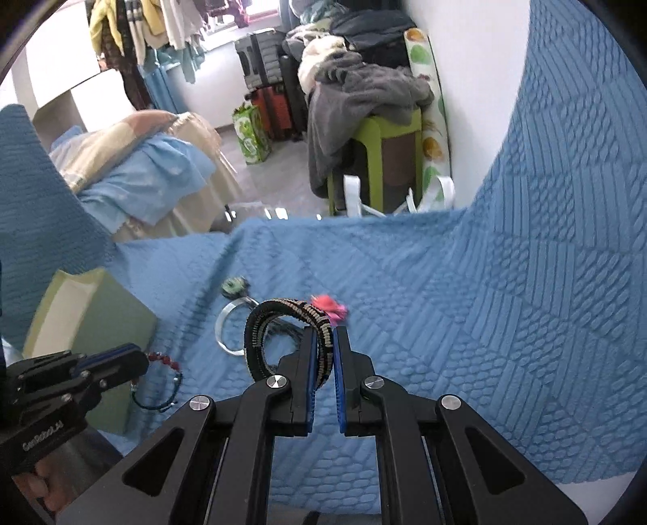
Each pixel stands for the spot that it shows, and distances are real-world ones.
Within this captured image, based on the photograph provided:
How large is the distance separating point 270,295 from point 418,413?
0.235 meters

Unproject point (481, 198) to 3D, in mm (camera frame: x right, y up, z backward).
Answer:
(199, 88, -253)

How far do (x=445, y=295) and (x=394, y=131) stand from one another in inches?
19.68

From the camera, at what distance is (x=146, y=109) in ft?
3.764

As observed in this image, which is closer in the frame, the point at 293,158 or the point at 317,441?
the point at 317,441

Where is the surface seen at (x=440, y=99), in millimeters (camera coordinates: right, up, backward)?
(382, 546, -590)

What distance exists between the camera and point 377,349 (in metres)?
0.228

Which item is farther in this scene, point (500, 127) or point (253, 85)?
point (253, 85)

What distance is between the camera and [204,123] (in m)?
0.721

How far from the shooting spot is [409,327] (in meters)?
0.238

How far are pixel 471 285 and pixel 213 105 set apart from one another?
2.514 metres

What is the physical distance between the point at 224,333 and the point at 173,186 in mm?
586

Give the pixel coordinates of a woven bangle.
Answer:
[283,323]

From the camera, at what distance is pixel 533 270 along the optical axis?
16.9 cm

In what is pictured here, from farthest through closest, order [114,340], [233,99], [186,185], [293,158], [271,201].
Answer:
[233,99] → [293,158] → [271,201] → [186,185] → [114,340]

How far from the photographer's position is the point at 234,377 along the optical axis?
224 mm

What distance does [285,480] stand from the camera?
157 mm

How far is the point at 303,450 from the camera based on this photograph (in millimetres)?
176
